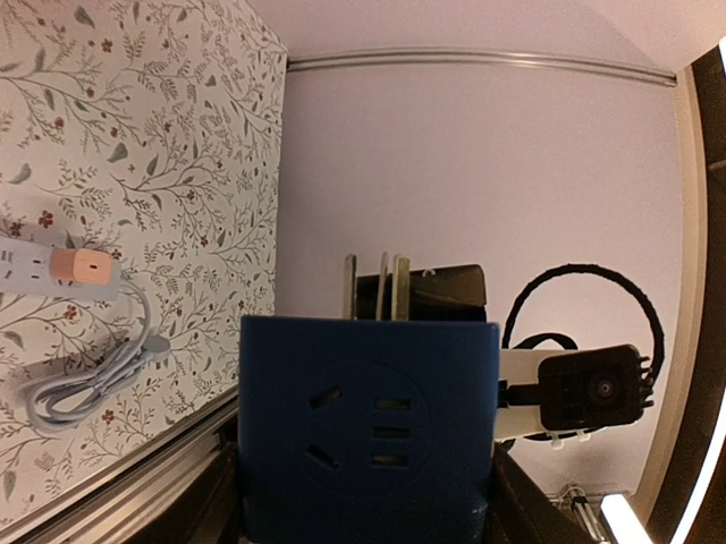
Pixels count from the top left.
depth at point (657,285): 694 millimeters
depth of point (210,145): 544 millimeters
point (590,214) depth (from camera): 726 millimeters
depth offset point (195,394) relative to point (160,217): 81 millimeters
